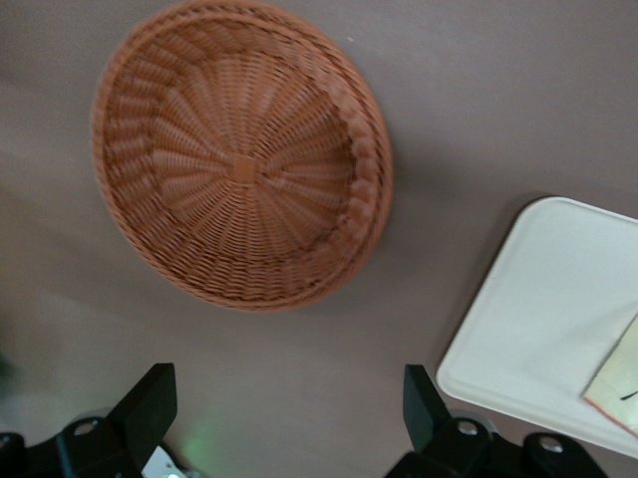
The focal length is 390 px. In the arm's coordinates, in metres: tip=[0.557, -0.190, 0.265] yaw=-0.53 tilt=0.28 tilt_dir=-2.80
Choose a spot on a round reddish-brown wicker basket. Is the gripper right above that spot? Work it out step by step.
Round reddish-brown wicker basket: at (242, 144)
Spot straight below the gripper: (352, 207)
Gap right in the image ≈ -0.113 m
Gap up in the image ≈ 0.058 m
Image right, in the arm's axes = (cos(yaw), sin(yaw)) = (cos(-0.53), sin(-0.53)) = (0.863, -0.506)
Image up, in the arm's axes = (-sin(yaw), cos(yaw)) = (0.506, 0.863)
Move = gap right · image right + gap up · image up = -0.113 · (0.863, -0.506) + 0.058 · (0.506, 0.863) = (-0.068, 0.107) m
Goal = tip + move = (0.557, -0.190) + (-0.068, 0.107) = (0.489, -0.083) m
Length of the move = √((-0.068)² + 0.107²) = 0.127 m
Lined up (within 0.02 m)? 0.127 ≥ 0.02, so no
